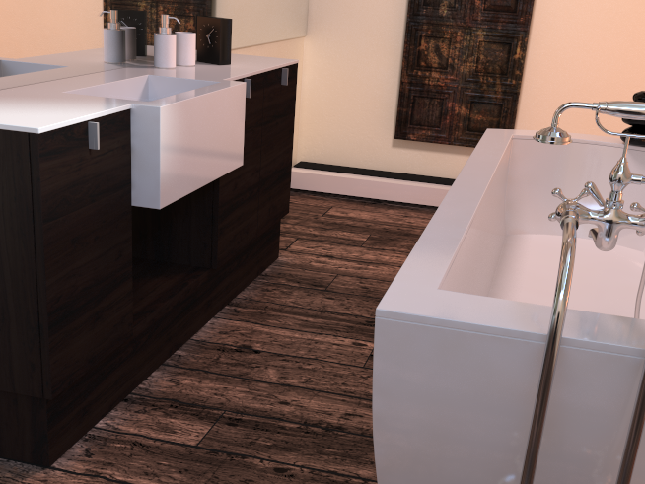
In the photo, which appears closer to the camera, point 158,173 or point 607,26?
point 158,173

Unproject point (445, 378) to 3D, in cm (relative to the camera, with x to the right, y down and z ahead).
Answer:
(22, 24, 154)

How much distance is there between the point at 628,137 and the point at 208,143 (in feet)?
4.32

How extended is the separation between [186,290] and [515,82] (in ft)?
8.22

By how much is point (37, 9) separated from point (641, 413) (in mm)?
1871

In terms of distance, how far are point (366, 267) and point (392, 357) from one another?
2.21 metres

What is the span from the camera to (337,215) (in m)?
4.53

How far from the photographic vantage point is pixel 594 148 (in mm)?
3320

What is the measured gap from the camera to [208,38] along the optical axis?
10.4 feet

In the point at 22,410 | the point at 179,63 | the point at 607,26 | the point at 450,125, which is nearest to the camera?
the point at 22,410

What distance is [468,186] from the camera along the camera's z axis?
2436mm

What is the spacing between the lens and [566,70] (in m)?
4.58

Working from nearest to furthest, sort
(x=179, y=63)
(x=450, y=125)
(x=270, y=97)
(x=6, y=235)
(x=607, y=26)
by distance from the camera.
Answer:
(x=6, y=235)
(x=179, y=63)
(x=270, y=97)
(x=607, y=26)
(x=450, y=125)

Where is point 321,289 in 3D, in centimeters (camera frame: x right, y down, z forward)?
(-1, 19, 347)

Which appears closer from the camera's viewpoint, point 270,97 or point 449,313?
point 449,313

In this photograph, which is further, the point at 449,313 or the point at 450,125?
the point at 450,125

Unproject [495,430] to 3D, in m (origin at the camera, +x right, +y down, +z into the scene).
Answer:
(0.32, 0.34, 1.58)

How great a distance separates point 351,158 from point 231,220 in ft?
6.79

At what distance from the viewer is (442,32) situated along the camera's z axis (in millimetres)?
4638

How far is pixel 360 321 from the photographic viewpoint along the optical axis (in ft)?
10.4

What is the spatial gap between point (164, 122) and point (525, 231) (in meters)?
1.64

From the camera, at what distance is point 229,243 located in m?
3.09

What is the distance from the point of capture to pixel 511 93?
464 centimetres
